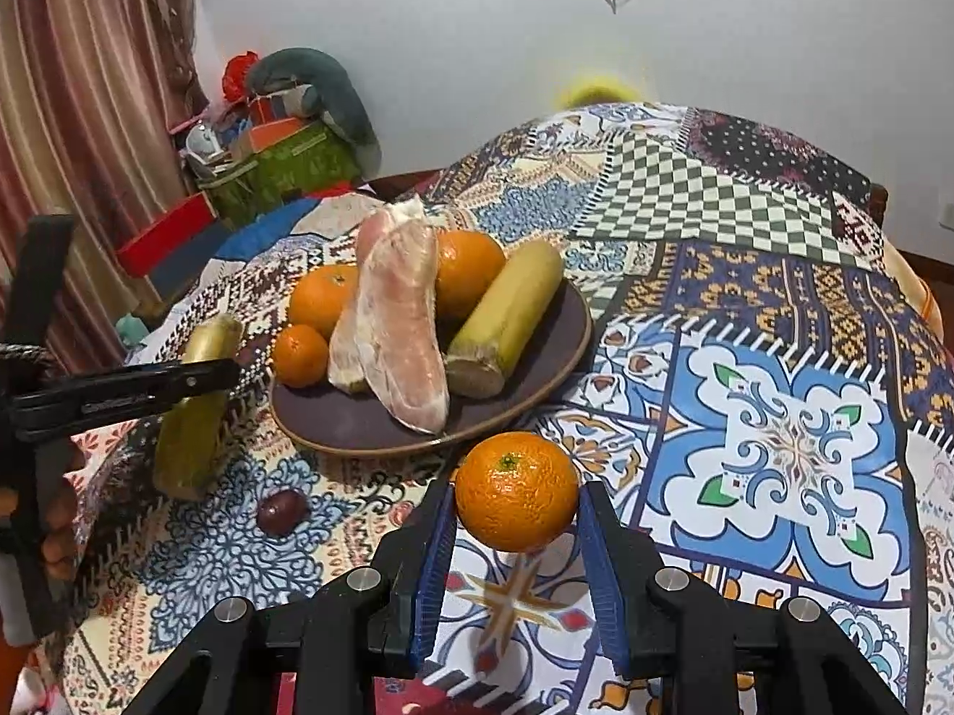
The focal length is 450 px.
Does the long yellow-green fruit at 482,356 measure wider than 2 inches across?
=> No.
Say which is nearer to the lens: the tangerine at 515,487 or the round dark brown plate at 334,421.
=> The tangerine.
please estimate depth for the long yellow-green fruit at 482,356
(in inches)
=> 7.9 inches.
